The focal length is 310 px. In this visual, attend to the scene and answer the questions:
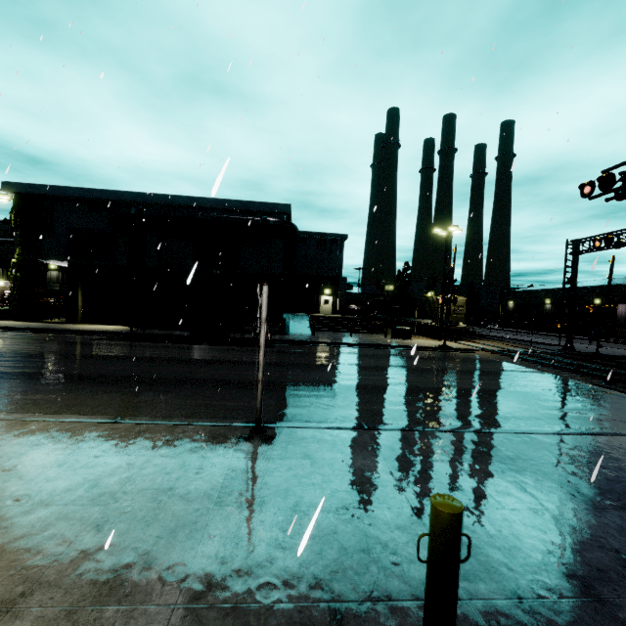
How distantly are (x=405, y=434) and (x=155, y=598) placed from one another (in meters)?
4.92

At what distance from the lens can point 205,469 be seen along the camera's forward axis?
465cm

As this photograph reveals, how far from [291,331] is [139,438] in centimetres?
2271

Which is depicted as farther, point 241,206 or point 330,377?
point 241,206

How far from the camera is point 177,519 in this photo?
355 cm

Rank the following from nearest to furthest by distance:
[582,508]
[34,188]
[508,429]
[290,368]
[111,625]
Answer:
[111,625]
[582,508]
[508,429]
[290,368]
[34,188]

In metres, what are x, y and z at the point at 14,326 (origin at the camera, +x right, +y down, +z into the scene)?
(-20.30, 0.90, 21.27)

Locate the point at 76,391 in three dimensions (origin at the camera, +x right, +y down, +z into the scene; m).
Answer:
(-6.63, 2.21, 8.78)

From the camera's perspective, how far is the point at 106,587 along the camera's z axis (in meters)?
2.68

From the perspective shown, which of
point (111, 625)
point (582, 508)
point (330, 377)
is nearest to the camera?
point (111, 625)

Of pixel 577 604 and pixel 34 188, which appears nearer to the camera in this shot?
pixel 577 604

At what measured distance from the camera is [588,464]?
550 centimetres

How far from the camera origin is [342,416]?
8.00 meters

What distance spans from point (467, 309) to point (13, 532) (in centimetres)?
4978

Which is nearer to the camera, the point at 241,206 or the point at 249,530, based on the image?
the point at 249,530

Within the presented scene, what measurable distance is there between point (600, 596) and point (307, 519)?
2.81 metres

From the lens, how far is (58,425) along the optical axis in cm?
586

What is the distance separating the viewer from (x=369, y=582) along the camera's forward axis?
9.43 feet

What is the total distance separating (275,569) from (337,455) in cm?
248

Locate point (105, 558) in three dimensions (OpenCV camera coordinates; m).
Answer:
(-1.98, 2.33, 2.98)

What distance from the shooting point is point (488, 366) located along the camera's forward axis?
17141mm

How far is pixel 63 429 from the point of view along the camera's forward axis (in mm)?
5699

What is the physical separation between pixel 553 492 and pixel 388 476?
2.35 meters
